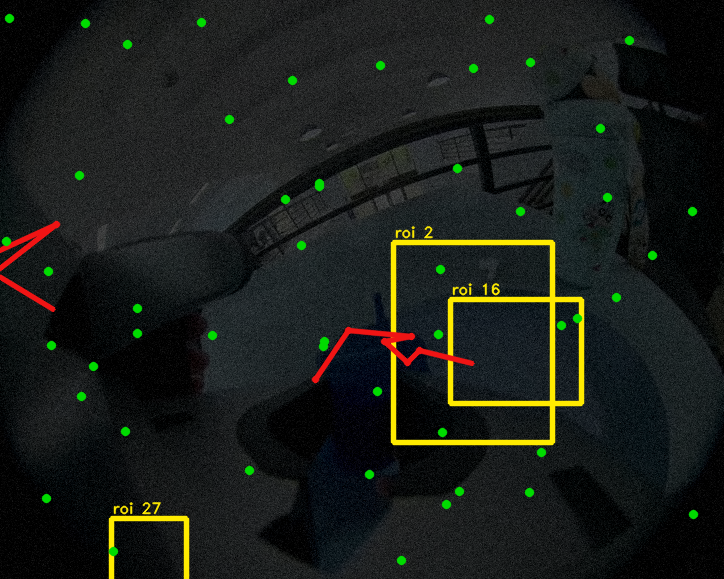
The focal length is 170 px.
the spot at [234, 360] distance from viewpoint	24.8 cm
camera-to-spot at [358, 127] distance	435.7 cm
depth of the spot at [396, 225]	41.2 cm
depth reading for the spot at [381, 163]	516.9 cm
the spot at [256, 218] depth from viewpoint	77.7 cm
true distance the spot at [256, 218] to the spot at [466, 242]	93.6 cm
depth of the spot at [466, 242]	24.0 cm
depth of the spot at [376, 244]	37.0 cm
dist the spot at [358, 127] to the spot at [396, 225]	630.9 cm
